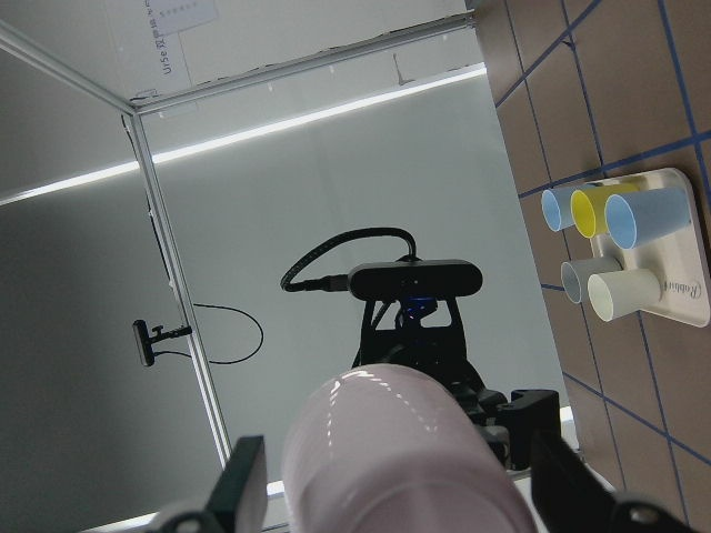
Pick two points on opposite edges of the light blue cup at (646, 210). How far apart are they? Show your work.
True size ~ 6.5 cm
Endpoints: (644, 191), (651, 241)
Apparent size = sqrt((651 - 644)**2 + (241 - 191)**2) = 50 px
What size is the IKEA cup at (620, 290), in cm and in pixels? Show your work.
True size ~ 10.8 cm
Endpoints: (590, 301), (657, 277)
Apparent size = sqrt((657 - 590)**2 + (301 - 277)**2) = 71 px
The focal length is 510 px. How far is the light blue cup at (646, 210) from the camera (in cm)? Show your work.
Depth = focal length * true size / apparent size = 510 * 6.5 / 50 = 66.3 cm
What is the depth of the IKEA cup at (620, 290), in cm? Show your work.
Depth = focal length * true size / apparent size = 510 * 10.8 / 71 = 77.6 cm
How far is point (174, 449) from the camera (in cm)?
242.1
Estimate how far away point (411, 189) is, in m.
2.333
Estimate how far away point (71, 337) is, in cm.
239.0
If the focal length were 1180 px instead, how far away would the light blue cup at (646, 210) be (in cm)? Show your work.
Depth = focal length * true size / apparent size = 1180 * 6.5 / 50 = 153.4 cm
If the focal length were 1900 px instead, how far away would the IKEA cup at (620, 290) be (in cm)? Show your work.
Depth = focal length * true size / apparent size = 1900 * 10.8 / 71 = 289.0 cm
